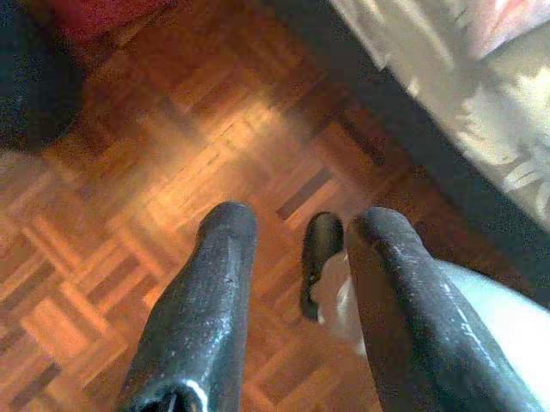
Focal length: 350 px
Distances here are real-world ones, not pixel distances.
The straight-line distance between the spot at pixel [341, 372] and the spot at pixel [74, 251] is 21 inches.
The straight-line distance between the spot at pixel [15, 124] and the spot at pixel [285, 112] is 16 inches.
The straight-line distance between the spot at pixel [234, 33] and the spot at pixel [430, 102] is 16 inches.
The camera is separated from the spot at pixel [341, 372] by 25 inches.
